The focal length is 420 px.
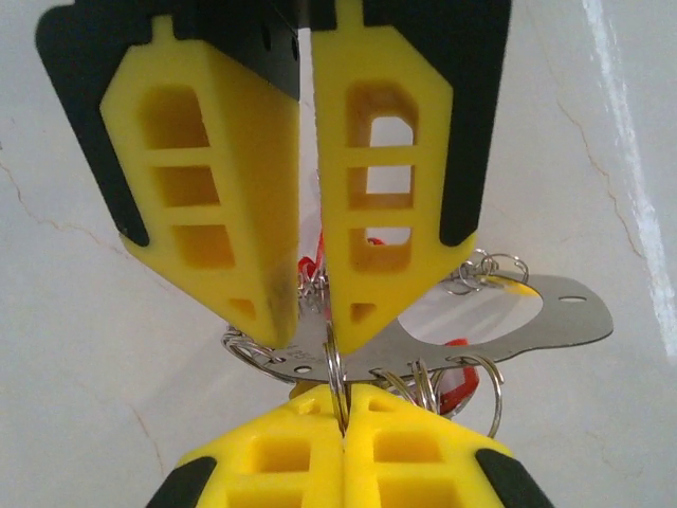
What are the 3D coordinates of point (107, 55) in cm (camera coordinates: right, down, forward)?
(-3.4, -2.9, 6.0)

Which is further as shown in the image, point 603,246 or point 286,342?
point 603,246

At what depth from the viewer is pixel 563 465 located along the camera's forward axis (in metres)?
0.247

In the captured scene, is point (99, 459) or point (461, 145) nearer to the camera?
point (461, 145)

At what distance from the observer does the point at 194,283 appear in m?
0.080

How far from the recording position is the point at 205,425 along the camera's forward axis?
1.002 feet

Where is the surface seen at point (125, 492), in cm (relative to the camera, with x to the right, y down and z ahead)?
(-17.2, 19.3, 33.2)

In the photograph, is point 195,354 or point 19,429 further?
point 19,429

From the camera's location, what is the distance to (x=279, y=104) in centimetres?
9.4

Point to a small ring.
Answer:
(334,370)

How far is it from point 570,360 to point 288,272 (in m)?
0.213

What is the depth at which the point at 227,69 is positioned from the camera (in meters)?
0.066

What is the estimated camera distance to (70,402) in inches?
13.20

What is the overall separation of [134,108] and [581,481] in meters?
0.298

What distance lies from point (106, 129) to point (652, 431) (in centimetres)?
29.8

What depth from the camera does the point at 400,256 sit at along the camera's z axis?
0.249 ft

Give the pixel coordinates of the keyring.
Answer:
(555, 318)

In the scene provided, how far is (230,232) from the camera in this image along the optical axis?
0.241ft

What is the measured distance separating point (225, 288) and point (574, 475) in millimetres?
265
